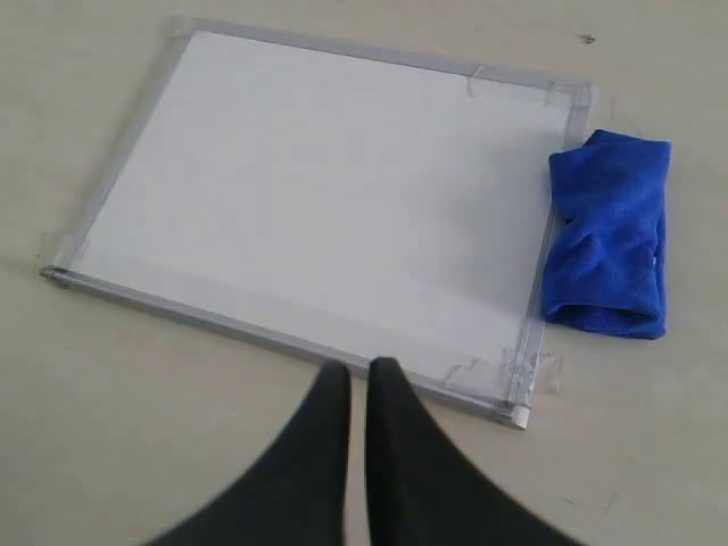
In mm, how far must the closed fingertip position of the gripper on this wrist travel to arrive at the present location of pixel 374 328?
318

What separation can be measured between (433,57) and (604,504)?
0.398 m

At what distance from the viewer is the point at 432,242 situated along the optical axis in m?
0.460

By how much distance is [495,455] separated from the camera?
0.390 metres

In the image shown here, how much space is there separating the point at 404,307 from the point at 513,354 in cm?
8.8

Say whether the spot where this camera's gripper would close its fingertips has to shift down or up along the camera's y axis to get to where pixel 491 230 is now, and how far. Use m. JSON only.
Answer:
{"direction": "up", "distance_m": 0.047}

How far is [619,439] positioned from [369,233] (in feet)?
0.778

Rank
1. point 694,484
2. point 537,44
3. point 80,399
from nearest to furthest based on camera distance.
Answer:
point 694,484
point 80,399
point 537,44

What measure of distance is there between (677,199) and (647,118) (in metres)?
0.079

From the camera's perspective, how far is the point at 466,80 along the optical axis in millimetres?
523

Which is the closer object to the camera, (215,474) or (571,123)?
(215,474)

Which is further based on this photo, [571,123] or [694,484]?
[571,123]

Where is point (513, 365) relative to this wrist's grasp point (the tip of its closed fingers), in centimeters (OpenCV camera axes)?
(11.1, 5.4, 29.2)

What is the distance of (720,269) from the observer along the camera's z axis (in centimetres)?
42.2

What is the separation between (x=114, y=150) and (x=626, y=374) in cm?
48.2

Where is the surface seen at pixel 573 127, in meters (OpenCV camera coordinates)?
(0.182, -0.104, 0.486)

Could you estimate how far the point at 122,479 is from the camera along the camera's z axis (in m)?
0.411

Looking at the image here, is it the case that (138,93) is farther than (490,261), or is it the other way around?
(138,93)

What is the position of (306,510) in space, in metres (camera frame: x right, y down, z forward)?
(-0.007, 0.031, 0.067)

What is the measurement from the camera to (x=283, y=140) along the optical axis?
0.521 metres

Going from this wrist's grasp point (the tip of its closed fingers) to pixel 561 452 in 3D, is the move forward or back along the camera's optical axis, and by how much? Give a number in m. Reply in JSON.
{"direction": "forward", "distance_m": 0.265}

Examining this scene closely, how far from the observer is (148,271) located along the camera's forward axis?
1.578 feet

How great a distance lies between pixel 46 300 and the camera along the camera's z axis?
1.583 feet

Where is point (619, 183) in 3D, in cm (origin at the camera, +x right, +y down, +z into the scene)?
(18.7, -4.7, 41.1)

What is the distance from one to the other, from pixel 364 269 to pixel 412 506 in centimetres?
39.0

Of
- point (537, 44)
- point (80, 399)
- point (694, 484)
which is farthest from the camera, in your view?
point (537, 44)

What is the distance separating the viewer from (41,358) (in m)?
0.460
